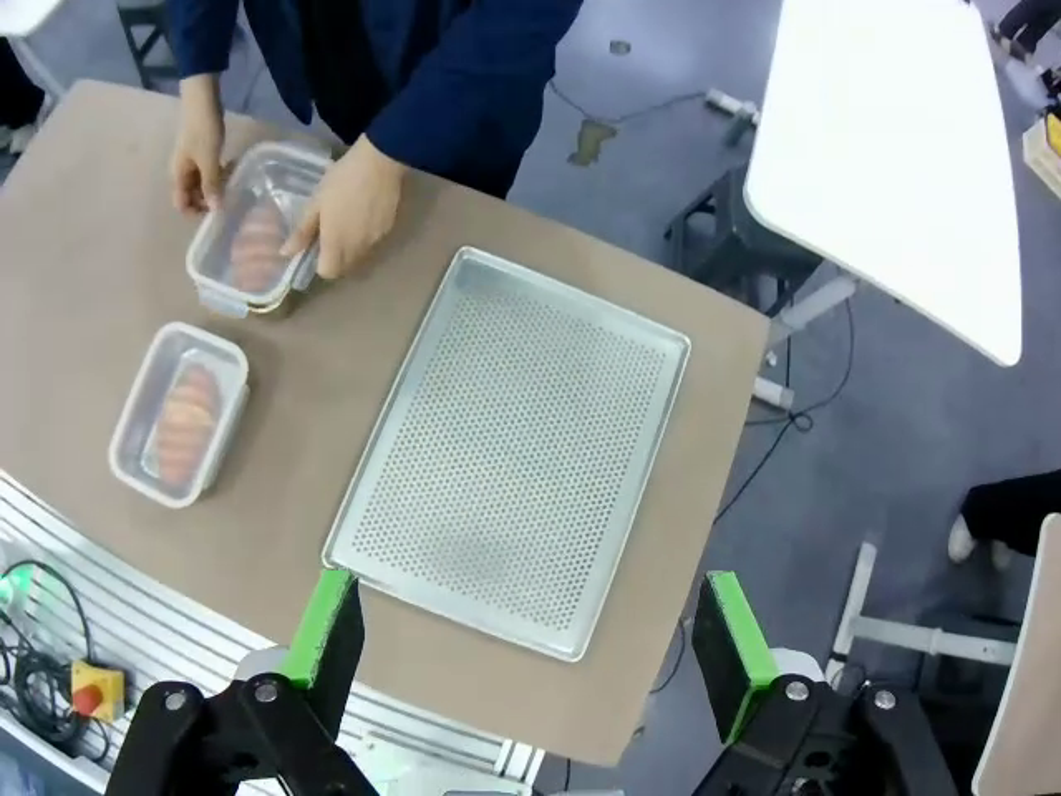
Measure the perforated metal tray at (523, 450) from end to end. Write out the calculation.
True size ≈ 40.9 cm
Edge pixels: (447, 617), (578, 289)
Size in the image = √((578 − 447)² + (617 − 289)²) = 353 px
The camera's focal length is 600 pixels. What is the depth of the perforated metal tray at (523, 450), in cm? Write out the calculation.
Depth = focal length × true size ÷ size in the image = 600 × 40.9 ÷ 353 = 69.5 cm
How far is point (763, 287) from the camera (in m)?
1.699
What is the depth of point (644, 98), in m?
1.865
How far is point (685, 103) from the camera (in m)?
1.883
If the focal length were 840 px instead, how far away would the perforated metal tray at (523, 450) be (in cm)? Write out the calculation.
Depth = focal length × true size ÷ size in the image = 840 × 40.9 ÷ 353 = 97.3 cm
